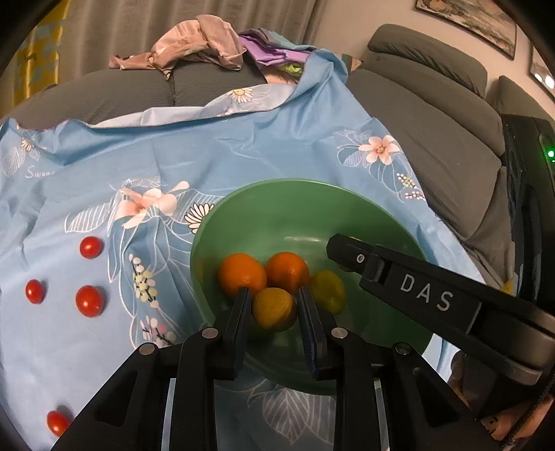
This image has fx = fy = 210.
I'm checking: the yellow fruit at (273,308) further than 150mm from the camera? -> no
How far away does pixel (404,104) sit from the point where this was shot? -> 532mm
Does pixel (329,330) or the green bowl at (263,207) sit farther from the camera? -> the green bowl at (263,207)
